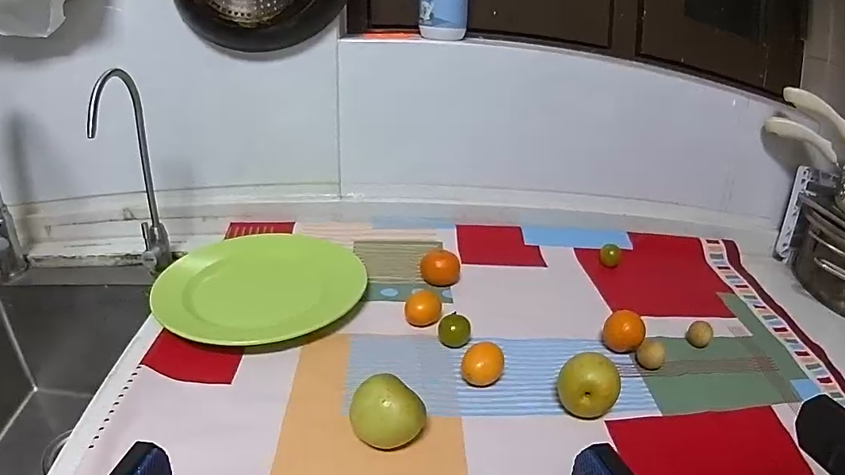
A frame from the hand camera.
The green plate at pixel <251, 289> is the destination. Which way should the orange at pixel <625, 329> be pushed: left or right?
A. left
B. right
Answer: A.
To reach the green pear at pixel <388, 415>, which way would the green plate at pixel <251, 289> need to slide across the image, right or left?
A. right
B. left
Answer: A.
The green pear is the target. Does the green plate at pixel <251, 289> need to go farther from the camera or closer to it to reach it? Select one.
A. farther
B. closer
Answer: B.
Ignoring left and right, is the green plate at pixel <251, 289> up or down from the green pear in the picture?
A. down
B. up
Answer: B.
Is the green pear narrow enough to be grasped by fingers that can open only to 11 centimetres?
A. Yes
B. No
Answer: A.
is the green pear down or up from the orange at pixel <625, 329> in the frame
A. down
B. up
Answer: A.
